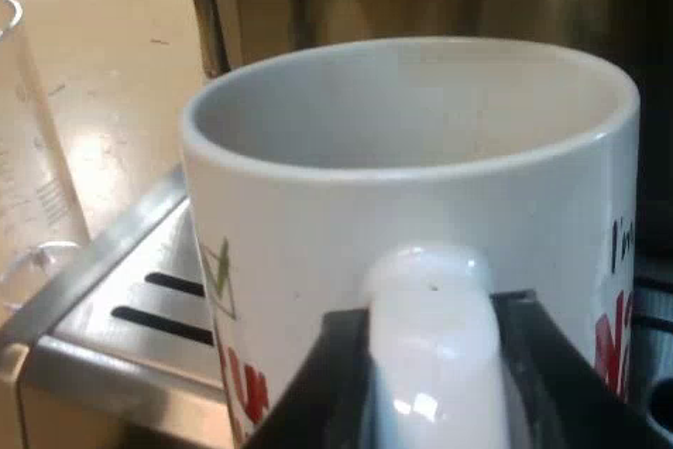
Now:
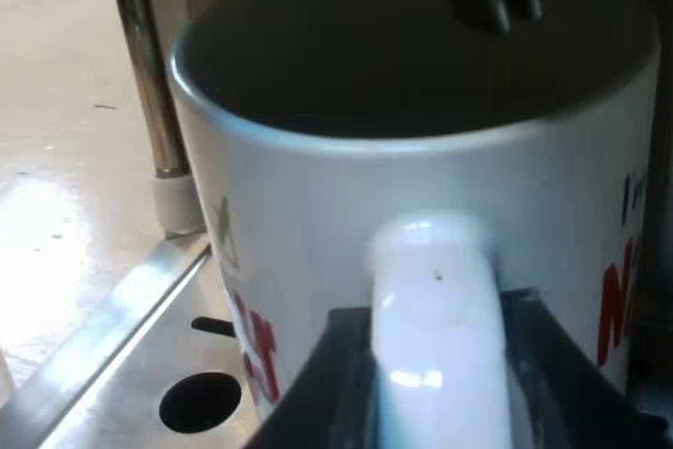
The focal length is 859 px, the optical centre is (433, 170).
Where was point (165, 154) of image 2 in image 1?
[210, 61]
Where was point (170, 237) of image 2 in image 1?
hidden
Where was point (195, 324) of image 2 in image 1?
hidden
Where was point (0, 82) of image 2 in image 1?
[71, 19]
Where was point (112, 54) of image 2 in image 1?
[165, 0]
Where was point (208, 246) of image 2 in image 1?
hidden
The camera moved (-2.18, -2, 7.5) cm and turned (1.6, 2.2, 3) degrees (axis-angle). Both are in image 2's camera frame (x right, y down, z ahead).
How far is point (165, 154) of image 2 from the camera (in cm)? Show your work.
In image 1: (210, 61)
Lens distortion: small
With the camera's turn undone = (210, 61) rotated by (-1.6, -2.2, -3) degrees = (170, 97)
Shift in y = 97 - 154 = -57 px
Pixels from centre = 97 - 170 = -73 px
Depth = (focal length * move down - pixels from centre * move ahead) / shift = (859 * (-2) - (-73) * 7.5) / (-57) = (-1718 - (-547.5)) / (-57) = -1170.5 / (-57) = 20.5 cm
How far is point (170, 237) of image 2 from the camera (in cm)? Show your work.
In image 1: hidden, so can't triangulate
Depth by eye ~ 26.3 cm
